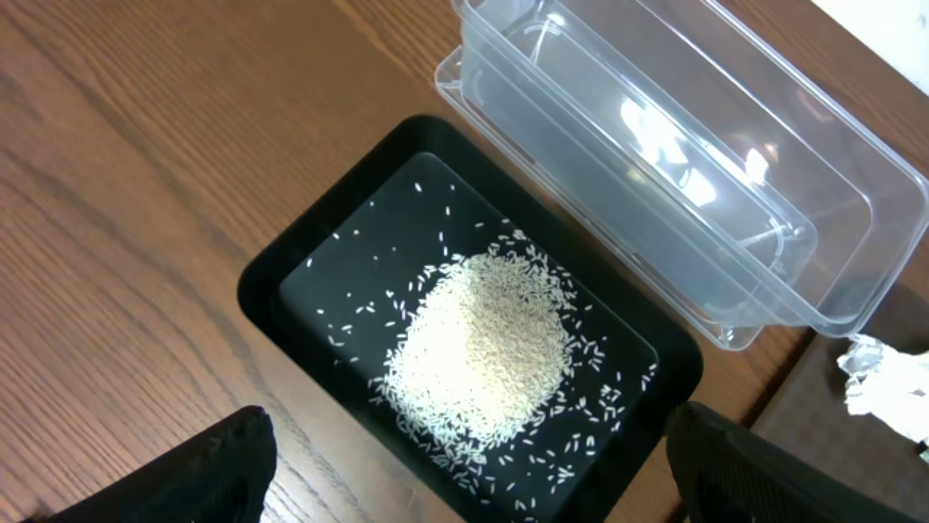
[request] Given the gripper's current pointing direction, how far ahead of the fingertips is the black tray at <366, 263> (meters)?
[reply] 0.235 m
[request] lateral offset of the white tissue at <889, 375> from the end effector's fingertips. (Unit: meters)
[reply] Right by 0.311 m
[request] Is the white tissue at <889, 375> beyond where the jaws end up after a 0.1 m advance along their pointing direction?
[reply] Yes
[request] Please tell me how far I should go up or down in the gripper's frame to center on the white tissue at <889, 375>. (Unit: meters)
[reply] Down by 0.154 m
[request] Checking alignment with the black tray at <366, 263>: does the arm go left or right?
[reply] Left
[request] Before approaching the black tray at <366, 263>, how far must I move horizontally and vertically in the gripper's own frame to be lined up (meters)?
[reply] Left by 0.073 m; down by 0.079 m
